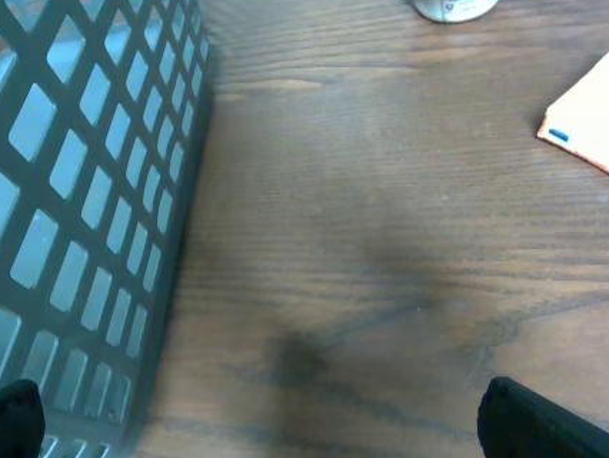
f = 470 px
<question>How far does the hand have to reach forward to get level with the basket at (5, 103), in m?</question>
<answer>Approx. 0.070 meters.</answer>
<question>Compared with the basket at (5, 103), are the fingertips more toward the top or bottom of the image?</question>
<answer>The fingertips are closer to the bottom edge than the basket at (5, 103).</answer>
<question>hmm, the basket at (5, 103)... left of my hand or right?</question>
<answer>Easy: left.</answer>
